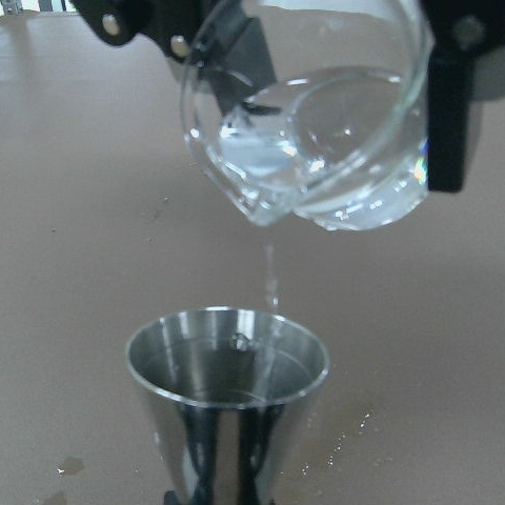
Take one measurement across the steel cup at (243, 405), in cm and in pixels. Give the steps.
Actual size ≈ 3.6 cm
Opposite edges: (143, 405), (309, 405)
Apparent size = 309 - 143 = 166 px
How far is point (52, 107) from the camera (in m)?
0.683
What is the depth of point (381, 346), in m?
0.340
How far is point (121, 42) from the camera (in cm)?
11.8
